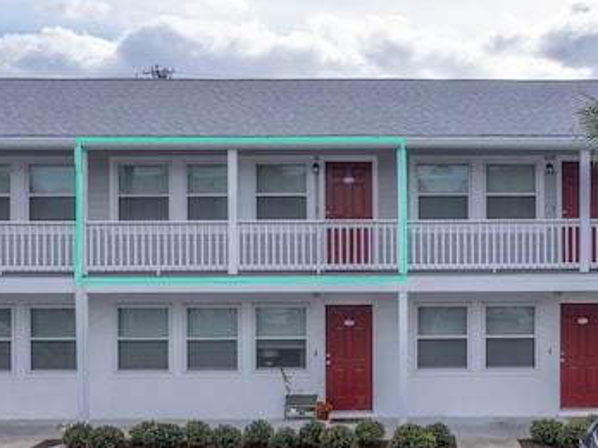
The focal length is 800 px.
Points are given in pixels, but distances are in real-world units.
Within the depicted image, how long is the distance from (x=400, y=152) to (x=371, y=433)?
17.3 ft

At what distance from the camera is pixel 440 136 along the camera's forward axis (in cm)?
1496

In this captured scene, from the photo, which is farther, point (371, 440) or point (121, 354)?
point (121, 354)

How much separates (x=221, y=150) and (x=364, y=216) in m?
3.20

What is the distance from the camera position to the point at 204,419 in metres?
16.3

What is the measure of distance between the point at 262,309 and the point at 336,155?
352 centimetres

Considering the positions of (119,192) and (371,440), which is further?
(119,192)

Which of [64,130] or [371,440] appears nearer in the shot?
[371,440]

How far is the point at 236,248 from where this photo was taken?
15.2 meters

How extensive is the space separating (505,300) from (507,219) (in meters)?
1.75

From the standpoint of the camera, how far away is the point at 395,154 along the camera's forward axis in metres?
16.4

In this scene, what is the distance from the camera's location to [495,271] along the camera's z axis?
1515cm

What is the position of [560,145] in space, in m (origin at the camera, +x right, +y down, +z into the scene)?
(4.88, -1.46, 14.70)

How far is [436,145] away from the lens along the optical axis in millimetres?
15105

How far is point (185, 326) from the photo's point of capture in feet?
54.4

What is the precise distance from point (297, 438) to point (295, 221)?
4064 mm

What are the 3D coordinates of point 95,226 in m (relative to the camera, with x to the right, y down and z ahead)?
(-3.88, 0.06, 15.60)

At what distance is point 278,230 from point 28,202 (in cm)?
545

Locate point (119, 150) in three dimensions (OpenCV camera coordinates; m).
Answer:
(-3.60, -1.47, 16.51)

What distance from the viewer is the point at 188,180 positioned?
16.8m

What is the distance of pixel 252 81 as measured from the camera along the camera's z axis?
19.8 metres
